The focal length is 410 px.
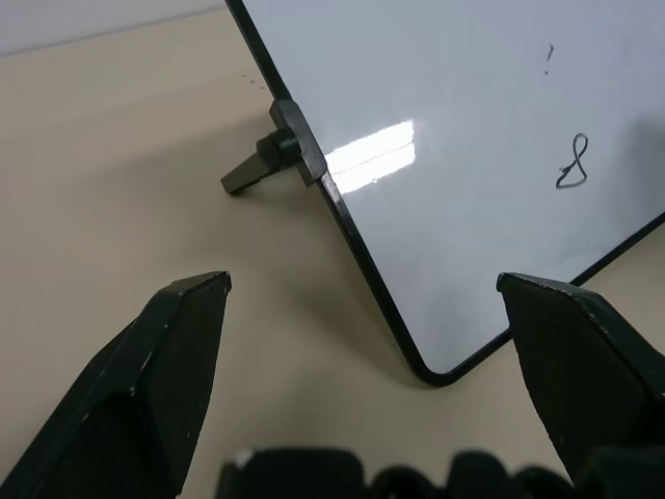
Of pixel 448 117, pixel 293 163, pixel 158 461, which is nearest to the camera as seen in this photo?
pixel 158 461

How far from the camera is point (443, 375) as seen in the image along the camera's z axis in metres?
0.164

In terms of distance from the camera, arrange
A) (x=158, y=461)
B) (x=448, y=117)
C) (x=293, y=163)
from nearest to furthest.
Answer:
(x=158, y=461)
(x=293, y=163)
(x=448, y=117)

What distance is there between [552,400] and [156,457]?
0.074m

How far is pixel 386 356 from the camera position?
0.603ft

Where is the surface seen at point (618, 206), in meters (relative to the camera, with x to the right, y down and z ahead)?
(0.146, -0.023, 0.209)

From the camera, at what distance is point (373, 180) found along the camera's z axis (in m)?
0.164

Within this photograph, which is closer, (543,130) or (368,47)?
(368,47)

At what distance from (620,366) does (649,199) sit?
20.3 cm

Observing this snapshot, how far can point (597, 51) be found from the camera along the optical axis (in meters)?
0.218

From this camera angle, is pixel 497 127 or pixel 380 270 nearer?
pixel 380 270

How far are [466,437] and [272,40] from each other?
171 mm

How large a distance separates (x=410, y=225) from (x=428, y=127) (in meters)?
0.044

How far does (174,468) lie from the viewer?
0.069m

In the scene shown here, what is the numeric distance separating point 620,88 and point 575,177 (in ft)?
0.216

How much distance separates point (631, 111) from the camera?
22.1 centimetres

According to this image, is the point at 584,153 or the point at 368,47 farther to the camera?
the point at 584,153

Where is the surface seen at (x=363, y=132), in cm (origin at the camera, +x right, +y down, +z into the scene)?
(1.2, -4.7, 16.5)

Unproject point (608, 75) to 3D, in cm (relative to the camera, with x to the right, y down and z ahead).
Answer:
(14.7, -9.4, 21.8)

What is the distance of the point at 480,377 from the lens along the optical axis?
0.572ft

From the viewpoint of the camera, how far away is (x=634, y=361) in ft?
0.207

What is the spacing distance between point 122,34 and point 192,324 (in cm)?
37.3

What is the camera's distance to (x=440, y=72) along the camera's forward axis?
181mm
